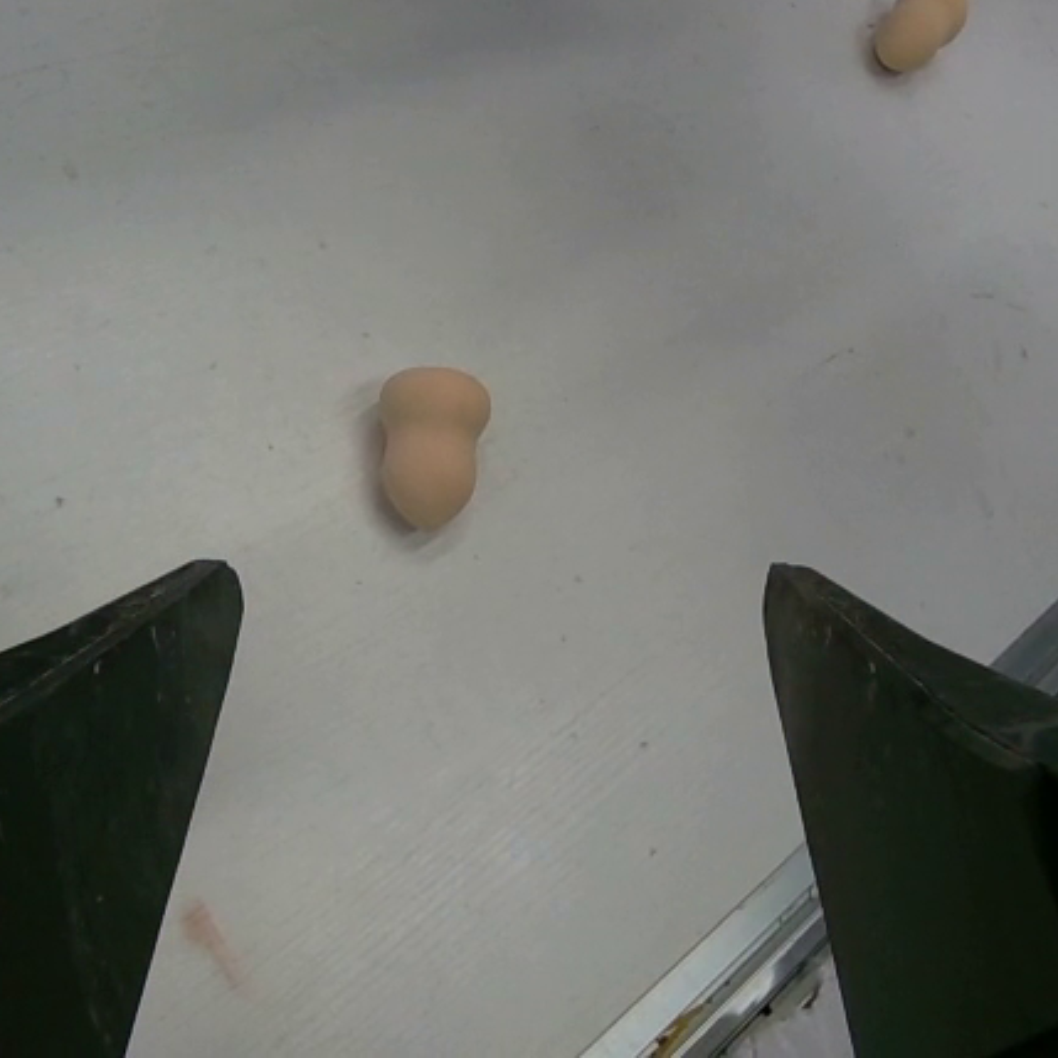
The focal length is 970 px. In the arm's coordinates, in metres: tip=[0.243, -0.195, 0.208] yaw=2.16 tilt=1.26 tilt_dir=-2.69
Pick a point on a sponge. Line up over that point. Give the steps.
Sponge: pixel (427, 442)
Spot straight below the gripper: (283, 709)
Gap right in the image ≈ 0.033 m
Gap up in the image ≈ 0.086 m
Image right, in the arm's axes = (cos(yaw), sin(yaw)) = (cos(2.16), sin(2.16)) = (-0.556, 0.831)
Image up, in the arm's axes = (-sin(yaw), cos(yaw)) = (-0.831, -0.556)
Move = gap right · image right + gap up · image up = 0.033 · (-0.556, 0.831) + 0.086 · (-0.831, -0.556) = (-0.090, -0.020) m
Target = tip + move = (0.243, -0.195) + (-0.090, -0.020) = (0.153, -0.215) m
Distance to move = √((-0.090)² + (-0.020)²) = 0.092 m
Already lined up (within 0.02 m)? 0.092 ≥ 0.02, so no
